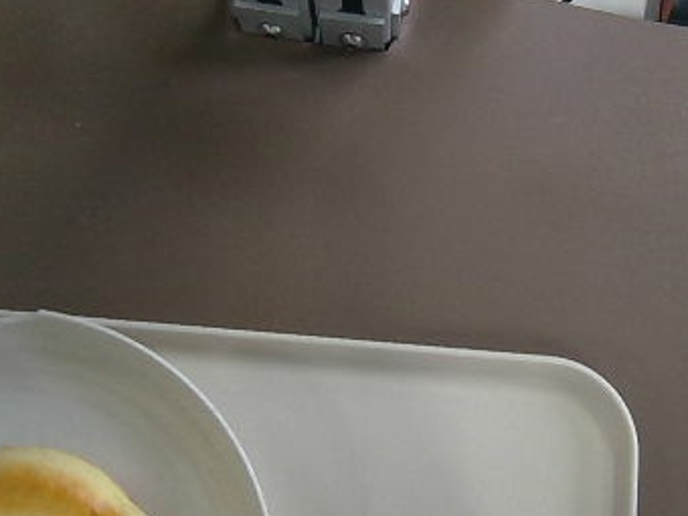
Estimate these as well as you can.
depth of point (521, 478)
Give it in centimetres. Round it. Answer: 34 centimetres.
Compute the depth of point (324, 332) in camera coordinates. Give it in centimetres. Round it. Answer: 36 centimetres.
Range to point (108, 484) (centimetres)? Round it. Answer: 33 centimetres.
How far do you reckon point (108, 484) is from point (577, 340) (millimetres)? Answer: 180 millimetres.
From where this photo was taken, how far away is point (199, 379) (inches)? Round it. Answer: 14 inches.
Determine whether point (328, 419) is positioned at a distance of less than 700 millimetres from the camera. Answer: Yes.
